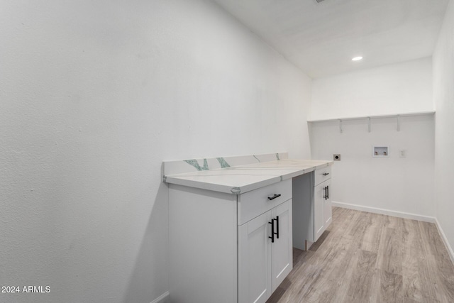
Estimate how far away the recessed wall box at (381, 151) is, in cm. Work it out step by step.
Endpoints: (372, 152), (388, 152)
Real size ≈ 23.9 cm
Size in pixels = 388 - 372 = 16 px
Focal length ≈ 210 px
Depth = focal length × real size / size in pixels = 210 × 23.9 / 16 = 313.7 cm
